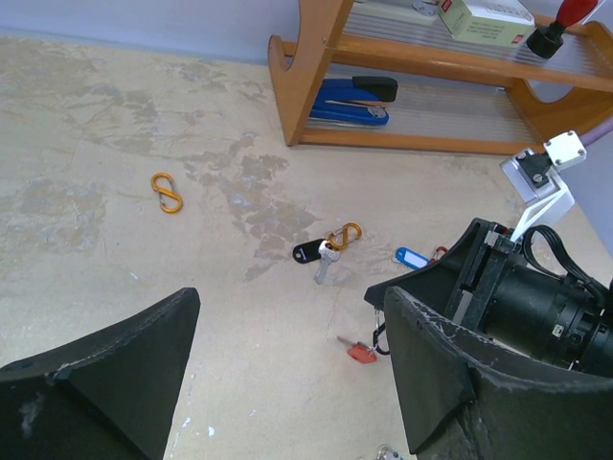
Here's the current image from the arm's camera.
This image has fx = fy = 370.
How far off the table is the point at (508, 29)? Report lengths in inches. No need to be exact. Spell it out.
seven inches
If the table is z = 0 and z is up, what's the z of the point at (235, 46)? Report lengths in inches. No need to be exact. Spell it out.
zero inches
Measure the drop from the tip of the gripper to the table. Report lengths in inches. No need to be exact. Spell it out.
nine inches
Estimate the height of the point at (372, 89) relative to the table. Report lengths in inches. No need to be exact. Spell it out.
two inches
